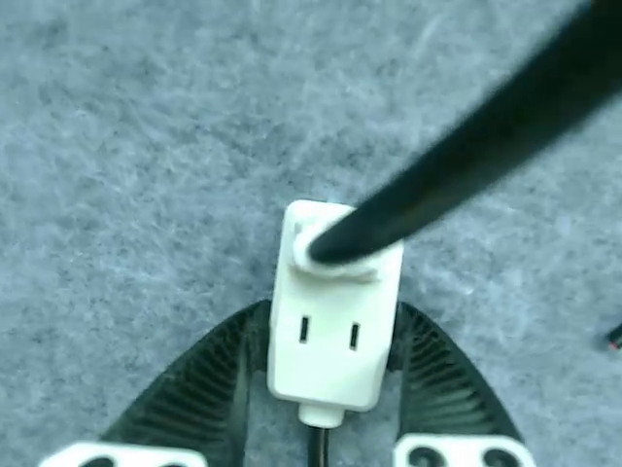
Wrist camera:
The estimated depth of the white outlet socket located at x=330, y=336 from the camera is four inches.
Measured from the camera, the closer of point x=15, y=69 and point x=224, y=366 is point x=224, y=366.
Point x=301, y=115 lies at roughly five inches from the camera.
